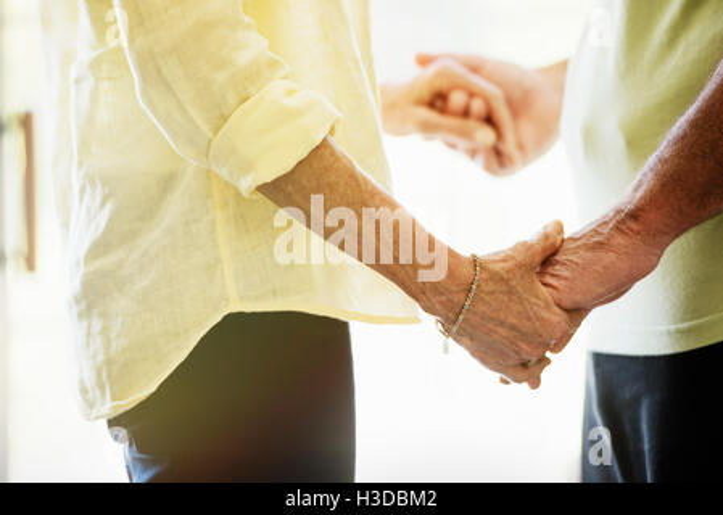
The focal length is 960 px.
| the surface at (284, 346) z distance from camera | 86 centimetres. |
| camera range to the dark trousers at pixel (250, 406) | 86 centimetres. |
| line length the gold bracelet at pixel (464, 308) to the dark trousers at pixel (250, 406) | 21 centimetres. |
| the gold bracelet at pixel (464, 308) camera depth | 83 centimetres. |
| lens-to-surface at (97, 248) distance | 80 centimetres. |
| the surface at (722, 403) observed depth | 88 centimetres. |
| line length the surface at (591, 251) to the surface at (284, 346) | 30 centimetres. |
